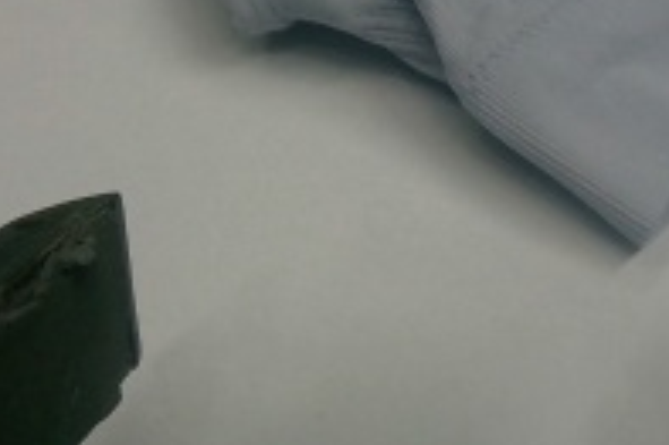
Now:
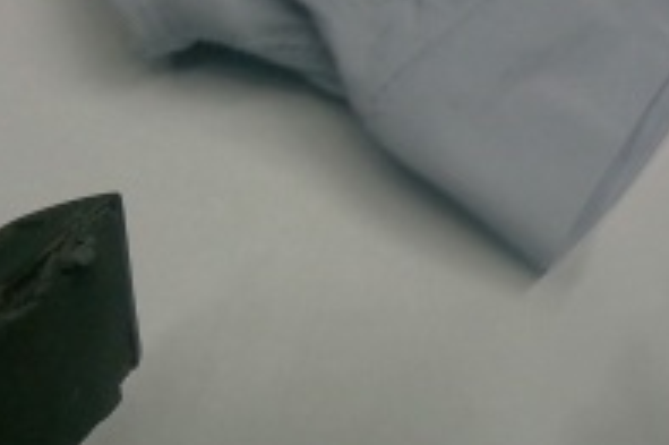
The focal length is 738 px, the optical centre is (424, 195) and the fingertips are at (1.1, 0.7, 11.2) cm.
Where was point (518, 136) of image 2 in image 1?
[613, 117]
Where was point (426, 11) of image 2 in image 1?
out of view
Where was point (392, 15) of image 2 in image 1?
out of view
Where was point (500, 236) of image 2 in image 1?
[596, 213]
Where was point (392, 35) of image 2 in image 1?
[489, 17]
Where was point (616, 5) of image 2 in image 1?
out of view
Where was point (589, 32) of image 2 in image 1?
out of view
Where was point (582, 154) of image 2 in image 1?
out of view
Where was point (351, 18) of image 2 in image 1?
out of view
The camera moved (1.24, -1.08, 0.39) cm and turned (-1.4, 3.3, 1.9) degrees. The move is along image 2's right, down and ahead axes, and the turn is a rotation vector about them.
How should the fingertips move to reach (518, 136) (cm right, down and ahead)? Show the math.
Match in image 1: (613, 117)
Lens distortion: small
Corrected for the turn = (613, 117) rotated by (1.4, -3.3, -1.9) degrees = (566, 94)
Disparity in x = 566 − 518 = 48 px
Pixels from centre = 566 − 424 = 142 px
Depth = (focal length × move right − pixels from centre × move ahead) / disparity = (738 × 1.24 − 142 × 0.39) / 48 = (915.12 − 55.38) / 48 = 859.74 / 48 = 17.9 cm
Right of the camera = (x − centre x) × depth / focal length = (518 − 424) × 17.9 / 738 = 2.3 cm
Down from the camera = (y − centre y) × depth / focal length = (136 − 195) × 17.9 / 738 = -1.4 cm
Offset = (right, down, depth) − fingertips = (2.3, -1.4, 17.9) − (1.1, 0.7, 11.2) = (1.2, -2.1, 6.7) cm
Between the fingers? no
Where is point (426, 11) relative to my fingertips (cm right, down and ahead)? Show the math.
Match in image 1: out of view, so can't triangulate
Depth ≈ 19.6 cm
Right of the camera = (x − centre x) × depth / focal length = (426 − 424) × 19.6 / 738 = 0.1 cm
Down from the camera = (y − centre y) × depth / focal length = (11 − 195) × 19.6 / 738 = -4.9 cm
Offset = (right, down, depth) − fingertips = (0.1, -4.9, 19.6) − (1.1, 0.7, 11.2) = (-1.0, -5.6, 8.4) cm
Between the fingers? no
